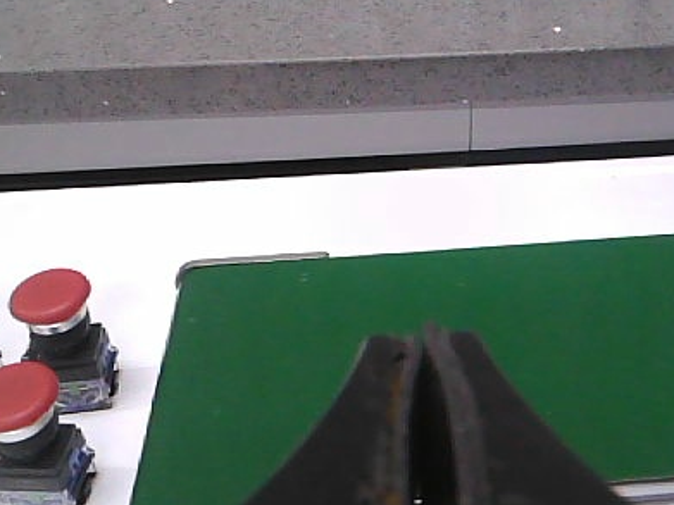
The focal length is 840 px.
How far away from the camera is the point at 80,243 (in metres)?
0.594

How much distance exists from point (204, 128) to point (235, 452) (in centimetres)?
31.7

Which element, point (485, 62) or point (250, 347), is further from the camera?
point (485, 62)

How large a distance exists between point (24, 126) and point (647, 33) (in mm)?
446

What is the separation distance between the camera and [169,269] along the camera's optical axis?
1.855 ft

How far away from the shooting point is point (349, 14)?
629mm

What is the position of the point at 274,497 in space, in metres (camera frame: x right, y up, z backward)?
(-0.005, -0.021, -0.076)

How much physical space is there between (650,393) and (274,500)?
32.3 centimetres

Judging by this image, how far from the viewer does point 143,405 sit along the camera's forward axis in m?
0.477

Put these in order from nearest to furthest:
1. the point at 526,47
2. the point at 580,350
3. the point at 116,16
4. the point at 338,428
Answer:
the point at 338,428 < the point at 580,350 < the point at 526,47 < the point at 116,16

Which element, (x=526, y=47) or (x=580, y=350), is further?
(x=526, y=47)

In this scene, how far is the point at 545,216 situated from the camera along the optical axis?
57.7cm

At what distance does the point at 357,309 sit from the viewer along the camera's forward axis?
0.422 metres

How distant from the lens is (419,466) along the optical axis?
109 mm

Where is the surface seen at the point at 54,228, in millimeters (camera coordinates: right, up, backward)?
(-195, 18, -610)

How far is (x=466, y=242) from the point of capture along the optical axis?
563 millimetres

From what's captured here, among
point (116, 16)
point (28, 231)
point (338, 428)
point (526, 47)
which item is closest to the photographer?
point (338, 428)

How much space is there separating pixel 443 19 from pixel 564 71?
0.328 feet

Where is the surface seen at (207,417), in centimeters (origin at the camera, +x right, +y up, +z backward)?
(-5.5, -7.0, -37.6)

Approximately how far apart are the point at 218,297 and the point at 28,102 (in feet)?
0.860

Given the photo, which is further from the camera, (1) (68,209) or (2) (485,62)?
(1) (68,209)

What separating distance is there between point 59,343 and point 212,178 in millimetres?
233

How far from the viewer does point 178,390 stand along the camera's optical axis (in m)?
0.390
